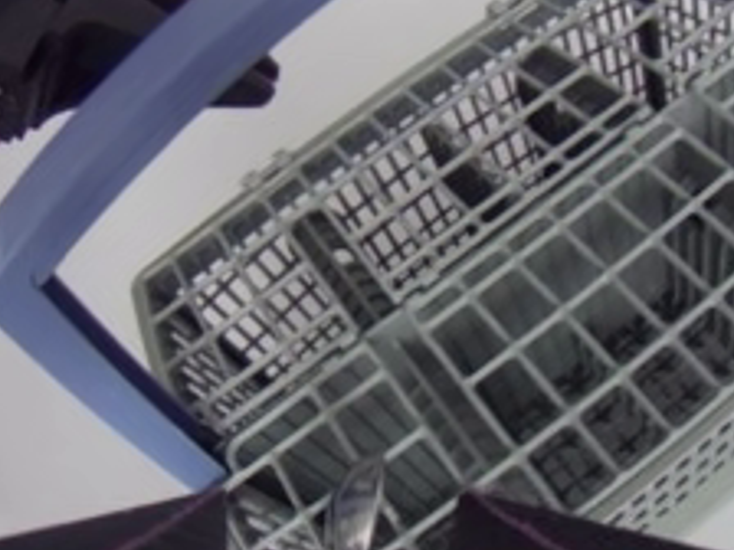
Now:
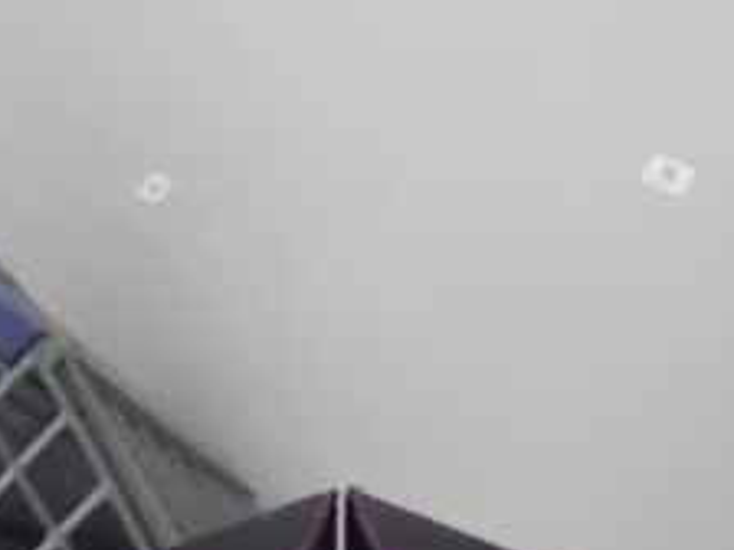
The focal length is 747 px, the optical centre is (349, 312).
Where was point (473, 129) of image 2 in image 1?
out of view
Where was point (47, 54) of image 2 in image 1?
out of view
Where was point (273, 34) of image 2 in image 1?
out of view
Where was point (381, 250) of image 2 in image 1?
out of view
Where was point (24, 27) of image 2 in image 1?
out of view
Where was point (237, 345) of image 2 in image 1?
out of view
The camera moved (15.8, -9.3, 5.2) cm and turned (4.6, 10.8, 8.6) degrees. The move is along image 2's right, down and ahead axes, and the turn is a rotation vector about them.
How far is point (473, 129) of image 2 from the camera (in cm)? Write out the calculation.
In image 1: out of view, so can't triangulate
Estimated depth ≈ 30.8 cm
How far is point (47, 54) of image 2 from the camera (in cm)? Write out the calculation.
In image 1: out of view, so can't triangulate
Estimated depth ≈ 47.3 cm
